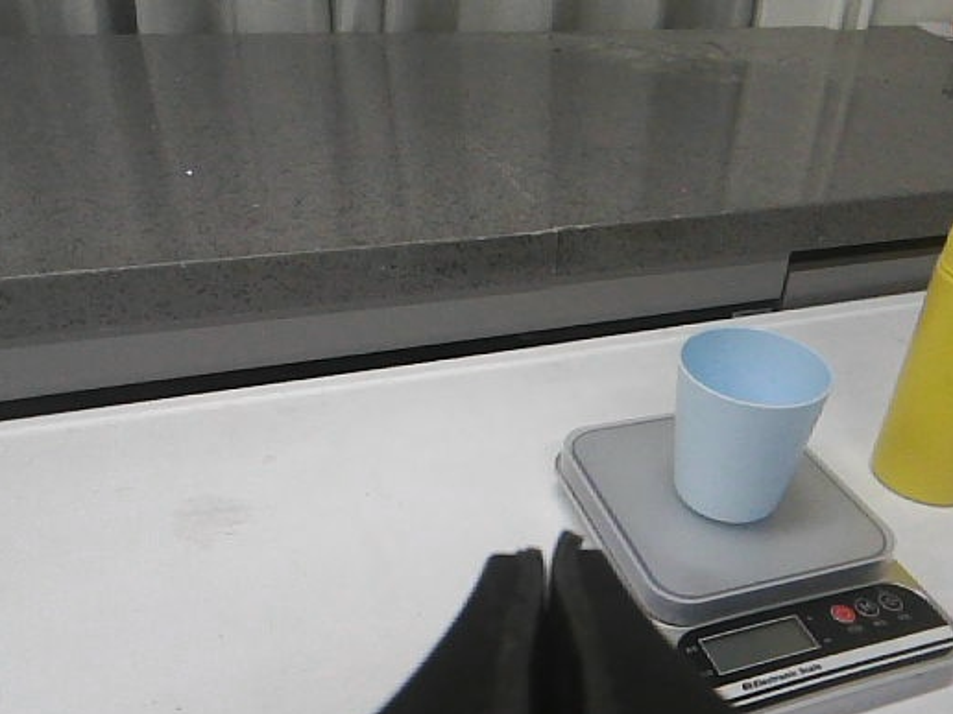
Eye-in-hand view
### From the scale seen at column 791, row 609 to the cup seen at column 754, row 388: what is the 3D move in camera-relative left/right, up/down and forward/back? (Unit: cm)
left by 1.0, up by 11.0, forward by 3.4

### Can you confirm whether the cup is narrower than 10 cm?
yes

